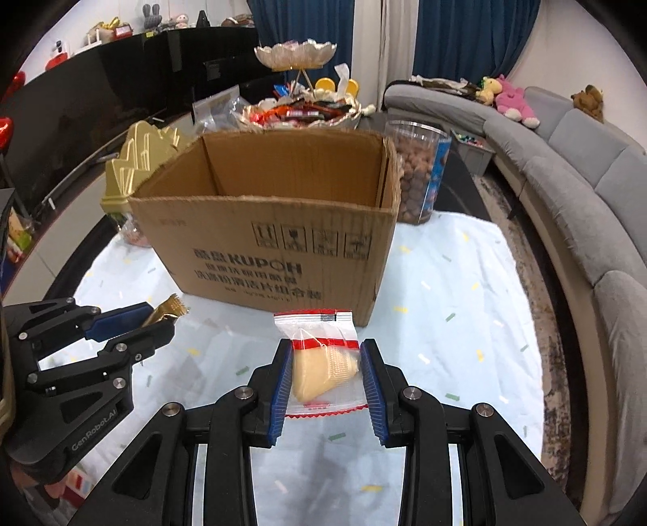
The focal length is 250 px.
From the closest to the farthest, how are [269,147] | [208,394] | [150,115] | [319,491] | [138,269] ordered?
[319,491]
[208,394]
[269,147]
[138,269]
[150,115]

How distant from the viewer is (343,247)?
0.549 feet

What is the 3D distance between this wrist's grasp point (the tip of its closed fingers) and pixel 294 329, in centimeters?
2.1

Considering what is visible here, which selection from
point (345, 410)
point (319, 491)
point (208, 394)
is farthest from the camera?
point (208, 394)

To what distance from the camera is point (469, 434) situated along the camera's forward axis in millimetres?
61

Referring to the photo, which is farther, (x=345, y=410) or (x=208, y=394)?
(x=208, y=394)

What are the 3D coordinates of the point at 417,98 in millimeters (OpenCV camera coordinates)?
(625, -1253, 1325)

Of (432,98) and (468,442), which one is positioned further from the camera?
(432,98)

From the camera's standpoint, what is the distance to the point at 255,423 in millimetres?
67

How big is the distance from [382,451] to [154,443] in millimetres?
192

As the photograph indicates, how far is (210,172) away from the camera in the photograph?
29.0cm

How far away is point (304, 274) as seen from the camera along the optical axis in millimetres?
200

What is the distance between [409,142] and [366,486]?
15.01 inches

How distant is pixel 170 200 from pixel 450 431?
217mm

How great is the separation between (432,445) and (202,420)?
0.235 ft

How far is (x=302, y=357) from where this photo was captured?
11.5 cm

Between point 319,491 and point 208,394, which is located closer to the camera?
point 319,491

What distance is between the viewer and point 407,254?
1.062 ft

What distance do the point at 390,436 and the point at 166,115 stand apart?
205.7 cm

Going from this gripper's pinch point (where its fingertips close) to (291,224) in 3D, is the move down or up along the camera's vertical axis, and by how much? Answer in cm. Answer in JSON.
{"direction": "up", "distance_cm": 7.2}

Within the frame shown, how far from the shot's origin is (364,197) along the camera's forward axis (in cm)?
29.2

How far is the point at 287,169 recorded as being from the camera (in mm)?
279

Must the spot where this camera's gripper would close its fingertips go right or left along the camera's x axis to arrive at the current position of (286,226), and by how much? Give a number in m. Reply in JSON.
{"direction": "left", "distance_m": 0.028}

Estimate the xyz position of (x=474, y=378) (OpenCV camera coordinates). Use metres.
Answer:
(0.154, 0.105, 0.213)

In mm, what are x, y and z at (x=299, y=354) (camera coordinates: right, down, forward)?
(-13, 37, 116)

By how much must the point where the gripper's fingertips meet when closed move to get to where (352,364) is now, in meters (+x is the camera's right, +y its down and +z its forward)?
(0.010, 0.003, -0.018)

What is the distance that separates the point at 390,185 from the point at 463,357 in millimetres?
191
